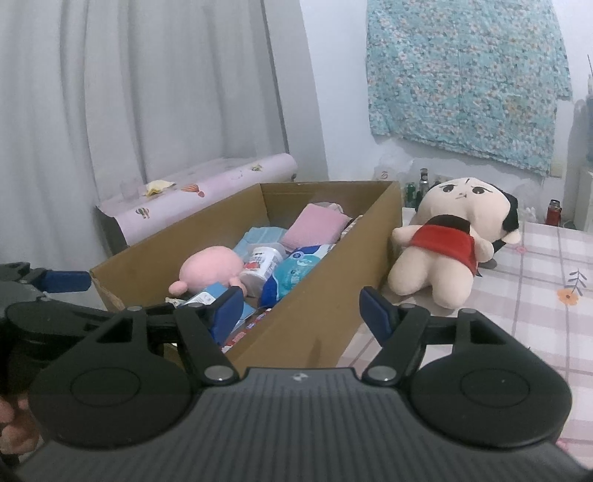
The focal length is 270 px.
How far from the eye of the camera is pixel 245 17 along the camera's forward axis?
123.7 cm

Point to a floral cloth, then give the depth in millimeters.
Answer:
[463,74], 1165 millimeters

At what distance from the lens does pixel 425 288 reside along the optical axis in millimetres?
293

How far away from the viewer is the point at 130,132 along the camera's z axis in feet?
3.42

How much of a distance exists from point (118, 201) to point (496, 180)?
6.655ft

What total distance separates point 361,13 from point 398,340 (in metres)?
1.99

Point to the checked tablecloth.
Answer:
(537, 326)

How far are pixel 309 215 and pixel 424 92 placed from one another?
54.91 inches

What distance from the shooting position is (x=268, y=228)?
489mm

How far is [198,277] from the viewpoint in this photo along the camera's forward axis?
32.6 cm

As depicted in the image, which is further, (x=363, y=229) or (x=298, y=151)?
(x=298, y=151)

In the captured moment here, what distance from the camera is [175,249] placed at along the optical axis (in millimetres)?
366

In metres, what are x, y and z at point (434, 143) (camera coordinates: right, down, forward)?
(0.797, -0.476, 1.440)

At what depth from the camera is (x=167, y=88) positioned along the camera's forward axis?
1.12 meters

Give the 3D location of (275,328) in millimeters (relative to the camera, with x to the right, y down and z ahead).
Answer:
(-16, 66, 158)

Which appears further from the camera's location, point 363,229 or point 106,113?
point 106,113

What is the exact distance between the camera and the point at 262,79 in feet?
4.60

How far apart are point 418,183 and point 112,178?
167.5 centimetres

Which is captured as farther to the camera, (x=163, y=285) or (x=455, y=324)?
(x=163, y=285)
